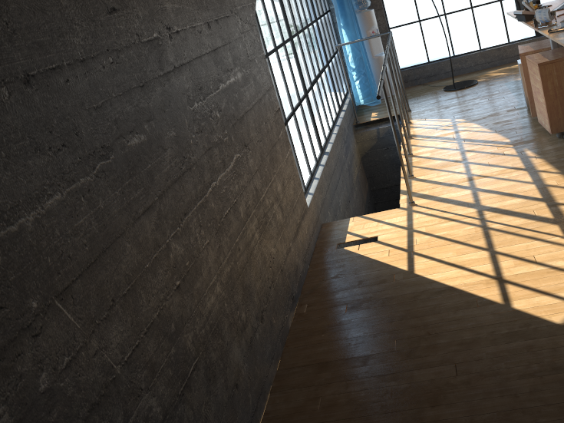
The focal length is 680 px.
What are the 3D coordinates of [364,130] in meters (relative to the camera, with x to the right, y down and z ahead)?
(0.85, -0.84, 6.94)

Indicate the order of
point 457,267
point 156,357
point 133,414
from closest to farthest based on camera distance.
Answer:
point 133,414 < point 156,357 < point 457,267

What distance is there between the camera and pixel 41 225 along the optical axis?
1.54 meters

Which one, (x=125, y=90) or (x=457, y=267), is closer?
(x=125, y=90)

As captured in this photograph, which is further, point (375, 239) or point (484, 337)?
point (375, 239)

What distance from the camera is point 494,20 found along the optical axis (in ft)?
63.6

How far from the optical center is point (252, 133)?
3299 mm

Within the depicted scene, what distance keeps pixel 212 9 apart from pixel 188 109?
766mm

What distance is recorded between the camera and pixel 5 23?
60.4 inches

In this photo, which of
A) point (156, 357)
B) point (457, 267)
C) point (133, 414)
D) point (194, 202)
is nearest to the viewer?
point (133, 414)

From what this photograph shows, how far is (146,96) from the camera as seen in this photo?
7.18 feet

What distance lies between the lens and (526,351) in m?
2.56

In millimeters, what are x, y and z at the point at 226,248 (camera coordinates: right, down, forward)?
(-211, 139, 2644)

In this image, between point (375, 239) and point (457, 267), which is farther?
point (375, 239)

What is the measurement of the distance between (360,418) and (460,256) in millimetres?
1241

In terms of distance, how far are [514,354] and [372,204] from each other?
183 inches

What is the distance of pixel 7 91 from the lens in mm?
1499

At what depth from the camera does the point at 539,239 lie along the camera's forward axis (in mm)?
3363

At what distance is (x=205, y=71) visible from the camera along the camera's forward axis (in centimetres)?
280

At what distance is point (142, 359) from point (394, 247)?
7.08ft

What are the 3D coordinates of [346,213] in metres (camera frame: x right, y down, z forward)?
(0.52, 0.01, 5.46)

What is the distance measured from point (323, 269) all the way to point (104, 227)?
2.12 metres

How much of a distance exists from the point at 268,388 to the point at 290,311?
58 cm
